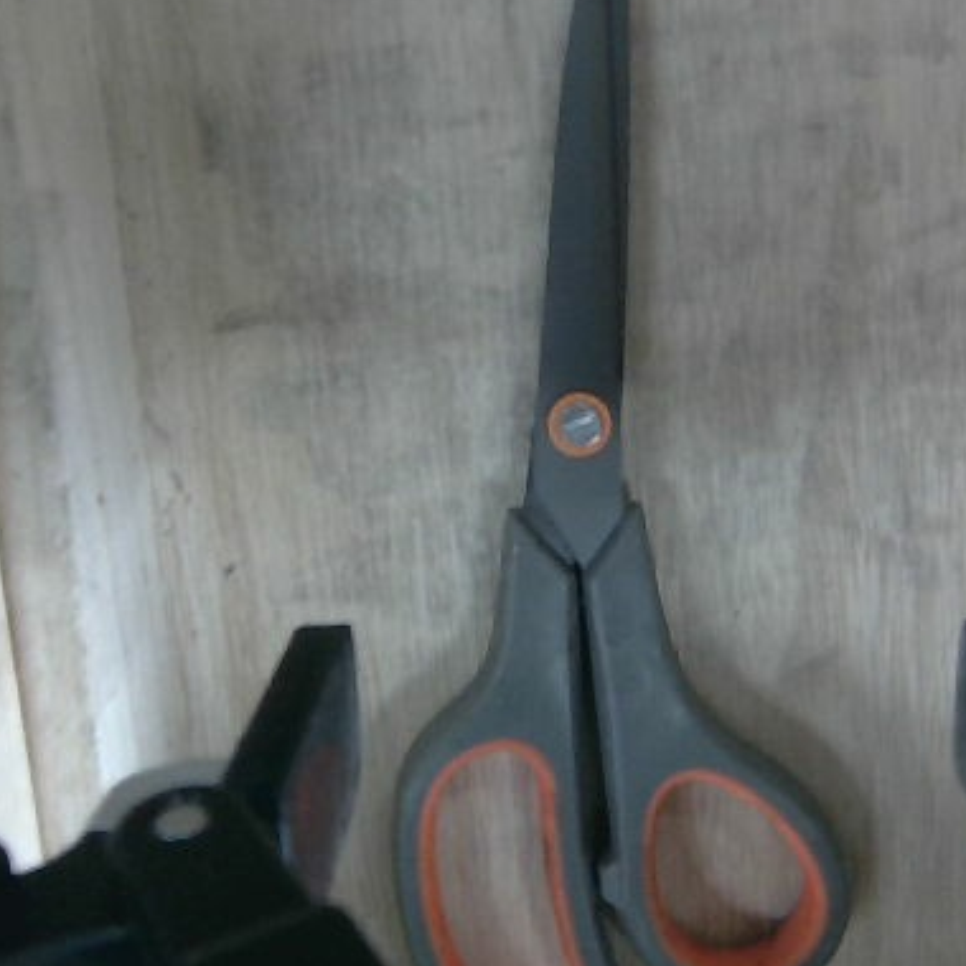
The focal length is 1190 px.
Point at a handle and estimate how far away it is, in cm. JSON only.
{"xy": [517, 710], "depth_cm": 19.8}
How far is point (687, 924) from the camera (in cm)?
21.5
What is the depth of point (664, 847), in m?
0.212
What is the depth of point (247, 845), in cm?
9.9
